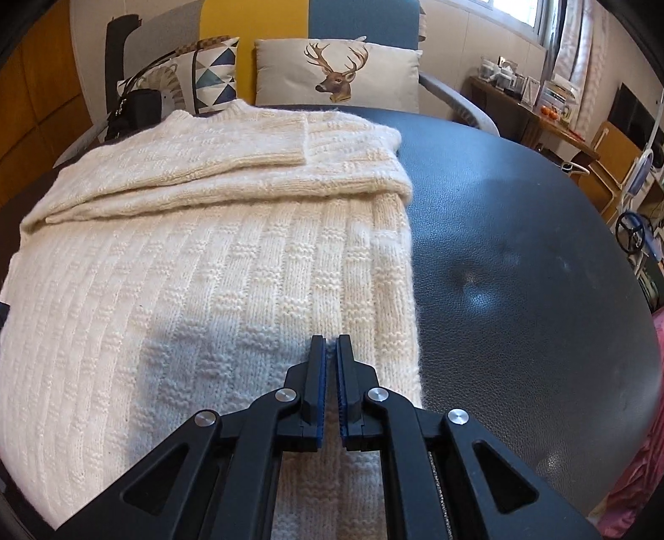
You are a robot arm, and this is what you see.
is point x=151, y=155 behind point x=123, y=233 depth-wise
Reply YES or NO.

YES

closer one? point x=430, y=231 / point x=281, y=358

point x=281, y=358

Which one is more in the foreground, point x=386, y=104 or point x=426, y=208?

point x=426, y=208

